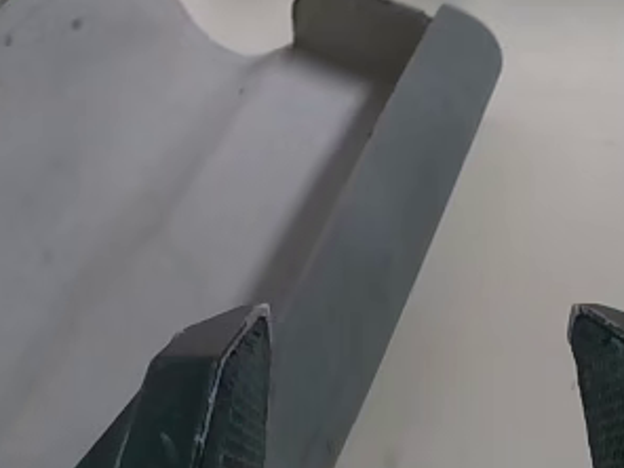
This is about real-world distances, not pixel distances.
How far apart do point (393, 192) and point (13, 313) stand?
3.37 inches

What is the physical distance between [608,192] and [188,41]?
0.125 metres

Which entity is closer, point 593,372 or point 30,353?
point 593,372

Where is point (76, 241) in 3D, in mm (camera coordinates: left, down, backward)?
(54, 2, -195)

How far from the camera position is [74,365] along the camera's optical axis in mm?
172

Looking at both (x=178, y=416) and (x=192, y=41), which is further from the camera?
(x=192, y=41)

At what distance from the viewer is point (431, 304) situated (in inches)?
7.03

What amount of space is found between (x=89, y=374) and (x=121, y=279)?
0.025 m

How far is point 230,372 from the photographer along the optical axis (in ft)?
0.270

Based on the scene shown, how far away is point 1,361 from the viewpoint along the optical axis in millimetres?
173

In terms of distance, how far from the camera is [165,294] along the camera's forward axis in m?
0.184

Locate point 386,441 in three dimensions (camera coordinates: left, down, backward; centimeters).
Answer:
(-1.4, 3.9, -15.6)

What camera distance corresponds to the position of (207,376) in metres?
0.078

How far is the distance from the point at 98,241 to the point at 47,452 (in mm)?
54

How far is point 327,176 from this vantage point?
0.207 meters

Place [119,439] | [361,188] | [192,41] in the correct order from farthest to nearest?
[192,41] > [361,188] > [119,439]

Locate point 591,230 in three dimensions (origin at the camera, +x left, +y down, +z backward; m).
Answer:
(-0.065, -0.001, -0.192)

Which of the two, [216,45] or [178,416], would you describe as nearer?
[178,416]

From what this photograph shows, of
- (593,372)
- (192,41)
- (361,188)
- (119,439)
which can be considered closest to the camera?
(119,439)

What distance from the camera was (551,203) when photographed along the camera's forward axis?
0.198m

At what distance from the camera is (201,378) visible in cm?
7.8

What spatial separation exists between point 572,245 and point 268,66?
0.100 m

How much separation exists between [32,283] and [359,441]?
3.23 inches
